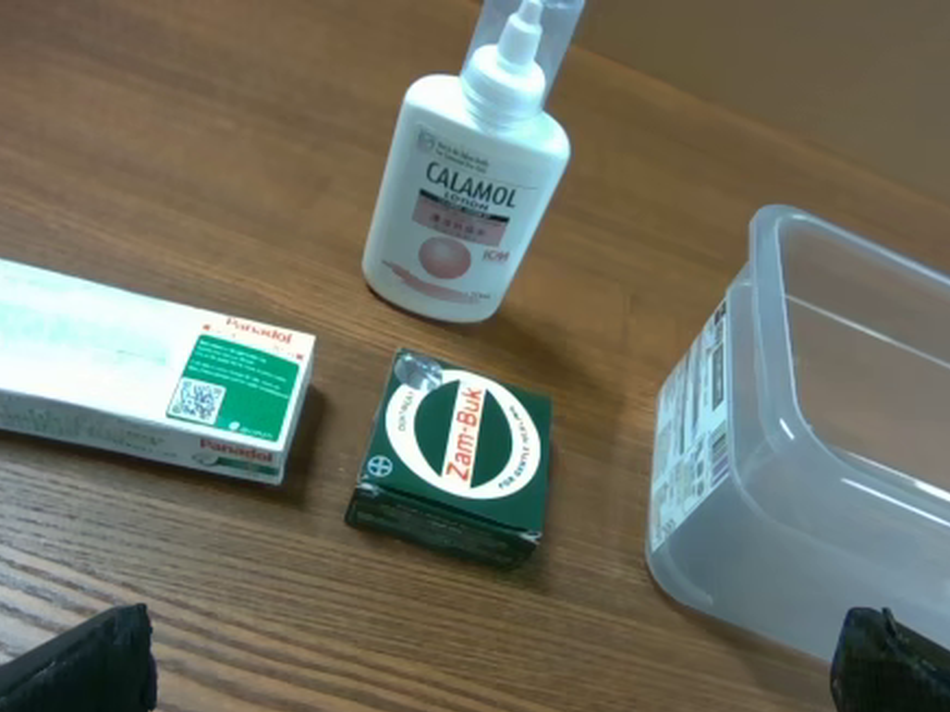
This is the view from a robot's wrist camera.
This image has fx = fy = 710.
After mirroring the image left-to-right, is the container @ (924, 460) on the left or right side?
left

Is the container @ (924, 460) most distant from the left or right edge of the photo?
left

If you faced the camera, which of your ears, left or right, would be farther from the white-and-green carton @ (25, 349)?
left

